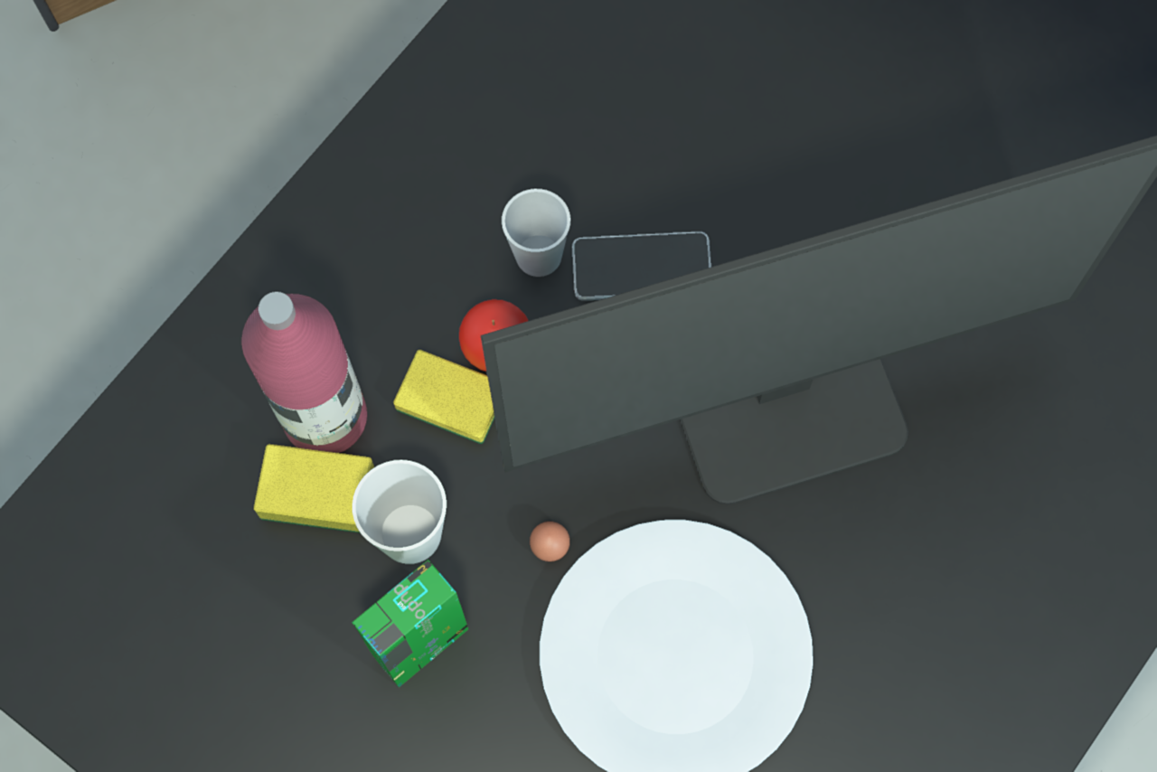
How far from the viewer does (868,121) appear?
2.050 m

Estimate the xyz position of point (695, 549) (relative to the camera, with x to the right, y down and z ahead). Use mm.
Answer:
(117, 164, 1885)

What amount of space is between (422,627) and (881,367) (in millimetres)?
562

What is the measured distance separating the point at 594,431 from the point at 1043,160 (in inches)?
23.92

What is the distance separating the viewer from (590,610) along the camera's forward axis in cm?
187.1

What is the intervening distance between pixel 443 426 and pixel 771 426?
33.7 cm

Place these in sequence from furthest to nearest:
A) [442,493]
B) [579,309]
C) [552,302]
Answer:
[552,302]
[442,493]
[579,309]

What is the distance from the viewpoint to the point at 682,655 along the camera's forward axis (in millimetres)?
1861

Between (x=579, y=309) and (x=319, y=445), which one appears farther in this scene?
(x=319, y=445)

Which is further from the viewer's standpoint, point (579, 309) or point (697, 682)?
point (697, 682)

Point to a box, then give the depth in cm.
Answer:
[412, 623], 170.4 cm

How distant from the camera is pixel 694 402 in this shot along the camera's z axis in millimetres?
1826

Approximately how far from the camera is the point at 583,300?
78.14 inches

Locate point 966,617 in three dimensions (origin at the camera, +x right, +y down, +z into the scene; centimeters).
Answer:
(38.7, 23.1, 187.5)

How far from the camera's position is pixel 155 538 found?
1.909 metres

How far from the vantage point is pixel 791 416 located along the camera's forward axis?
1.933 meters

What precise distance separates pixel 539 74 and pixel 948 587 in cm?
71.0

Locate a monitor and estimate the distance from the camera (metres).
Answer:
[806, 330], 1.721 metres

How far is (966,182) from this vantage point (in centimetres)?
202.6
